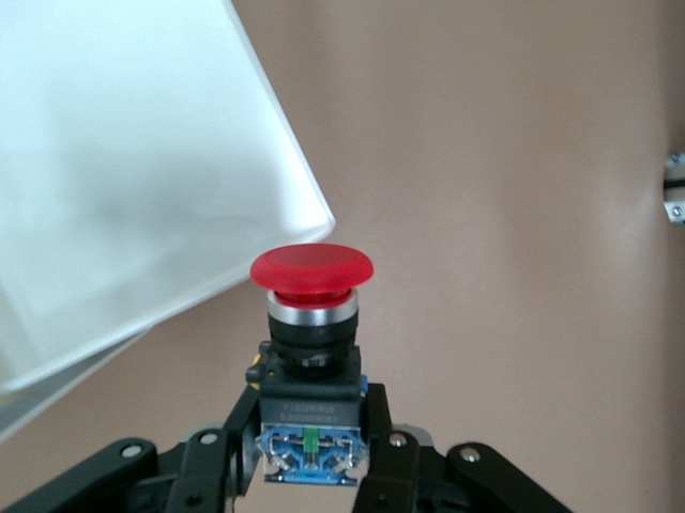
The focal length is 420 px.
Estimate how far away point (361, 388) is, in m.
0.129
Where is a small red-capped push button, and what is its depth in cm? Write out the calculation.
Pixel: (307, 275)
Opposite edges: (250, 276), (370, 276)
Apparent size = 370 - 250 = 120 px
Real size ≈ 3.6 cm
Distance from the camera = focal length × real size / apparent size = 420 × 3.6 / 120 = 12.6 cm
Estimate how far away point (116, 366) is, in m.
0.410
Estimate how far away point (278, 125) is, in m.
0.275
